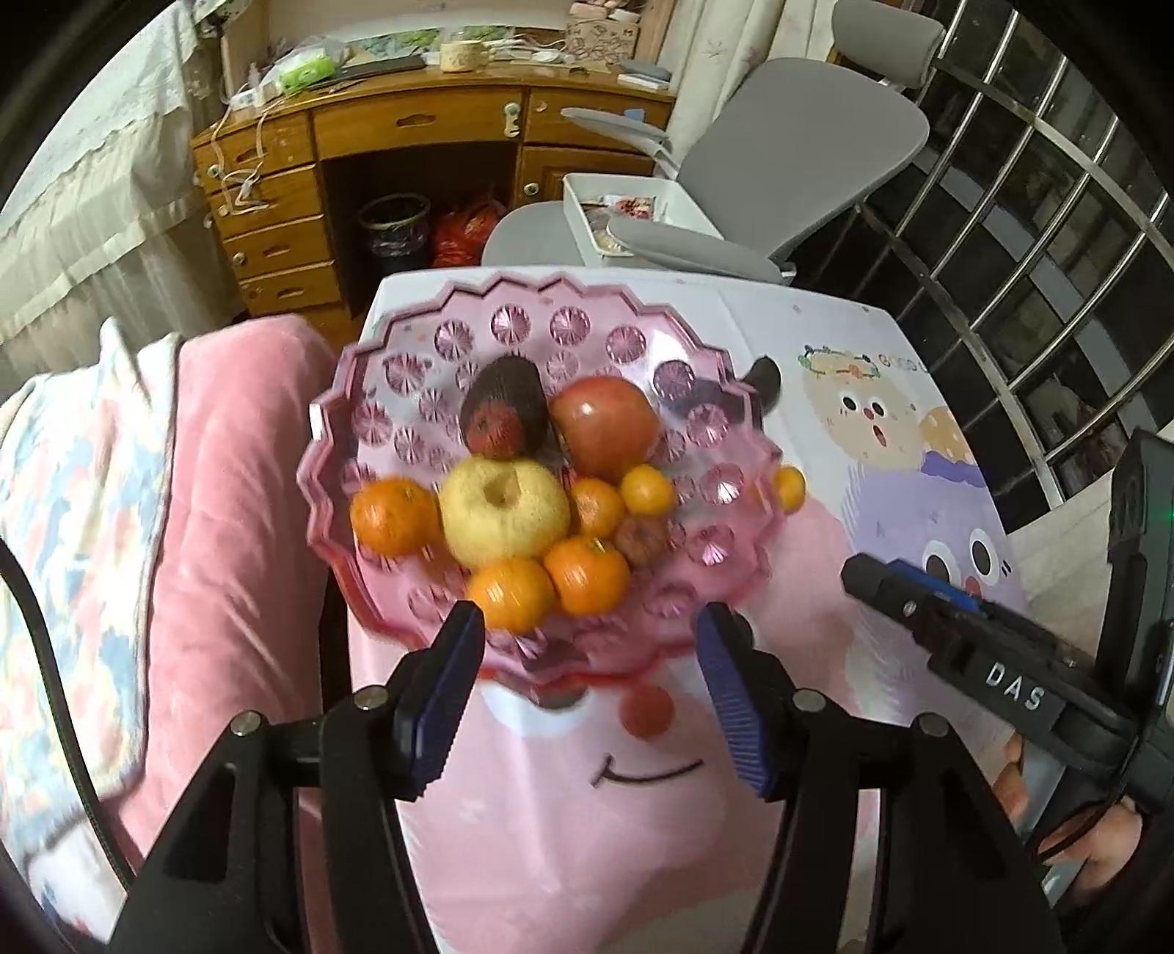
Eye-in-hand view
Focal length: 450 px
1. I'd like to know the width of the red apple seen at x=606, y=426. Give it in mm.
Close to 58 millimeters.
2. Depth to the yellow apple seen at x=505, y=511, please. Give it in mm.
225 millimeters from the camera.
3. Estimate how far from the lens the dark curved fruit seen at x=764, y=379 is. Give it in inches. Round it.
Around 14 inches.
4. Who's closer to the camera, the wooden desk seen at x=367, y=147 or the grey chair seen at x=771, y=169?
The grey chair, I think.
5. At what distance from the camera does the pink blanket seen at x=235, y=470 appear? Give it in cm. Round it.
40 centimeters or so.
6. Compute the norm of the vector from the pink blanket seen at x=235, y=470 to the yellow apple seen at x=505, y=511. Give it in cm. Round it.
They're about 40 centimeters apart.
